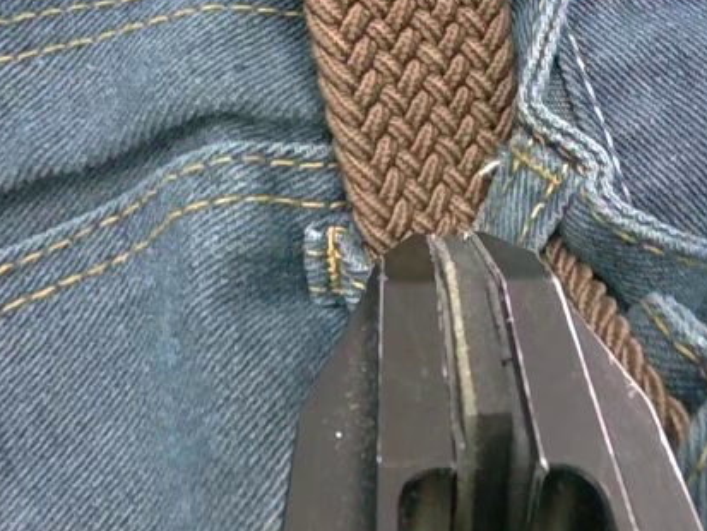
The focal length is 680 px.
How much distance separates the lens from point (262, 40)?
0.103m

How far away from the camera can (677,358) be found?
8.6 cm

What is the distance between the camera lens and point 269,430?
0.321 ft

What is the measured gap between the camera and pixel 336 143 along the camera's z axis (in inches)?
3.95

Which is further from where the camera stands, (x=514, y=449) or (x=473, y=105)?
(x=473, y=105)

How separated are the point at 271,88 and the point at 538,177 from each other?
0.138ft

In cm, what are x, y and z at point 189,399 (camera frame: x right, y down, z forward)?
(-2.3, 1.9, 10.0)

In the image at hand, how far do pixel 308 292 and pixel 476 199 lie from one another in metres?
0.029

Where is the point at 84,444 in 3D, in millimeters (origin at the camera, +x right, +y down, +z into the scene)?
(-37, 25, 100)

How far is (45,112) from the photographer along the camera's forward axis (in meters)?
0.102

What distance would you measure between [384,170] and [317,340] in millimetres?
27

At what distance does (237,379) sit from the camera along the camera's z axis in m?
0.099

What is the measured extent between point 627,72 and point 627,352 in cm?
4.3

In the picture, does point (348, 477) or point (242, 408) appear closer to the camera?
point (348, 477)

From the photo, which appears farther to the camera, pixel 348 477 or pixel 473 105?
pixel 473 105

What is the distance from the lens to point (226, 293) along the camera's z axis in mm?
101

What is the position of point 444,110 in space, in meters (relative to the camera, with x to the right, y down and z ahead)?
(0.013, -0.023, 0.099)

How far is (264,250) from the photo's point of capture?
4.03 inches

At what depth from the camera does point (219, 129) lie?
10.3cm

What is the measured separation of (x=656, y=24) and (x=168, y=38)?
75 mm
